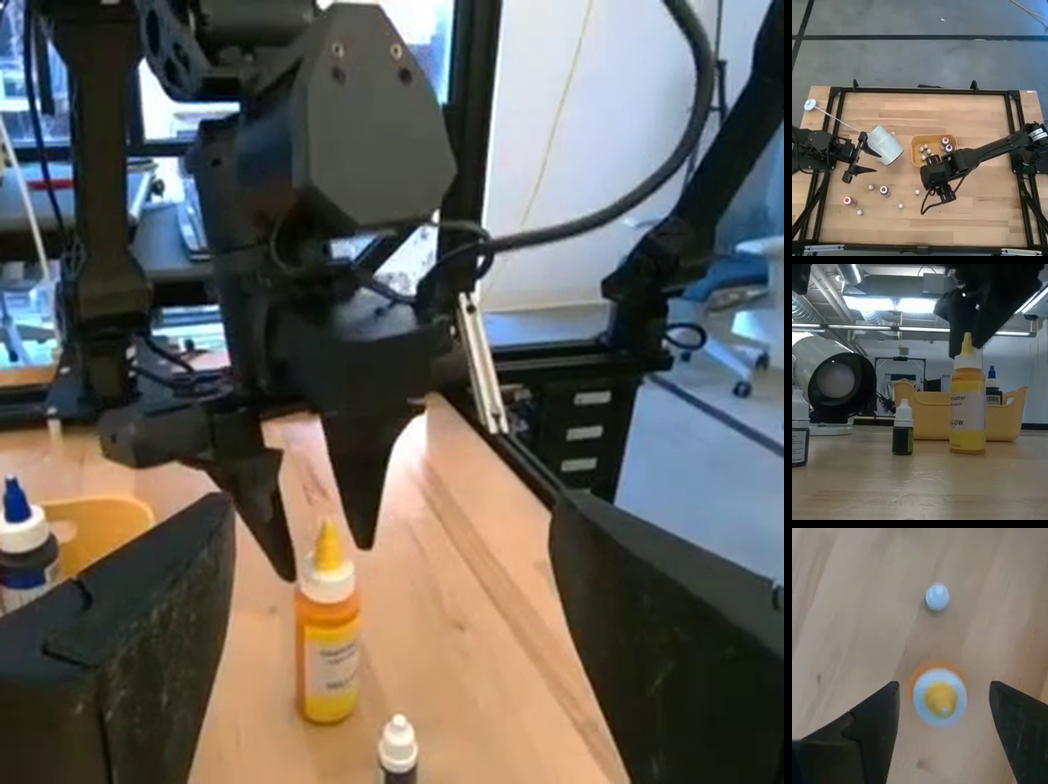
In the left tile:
The separation between the fingertips and the blue-capped bottle at (20, 542) measures 12.5 inches.
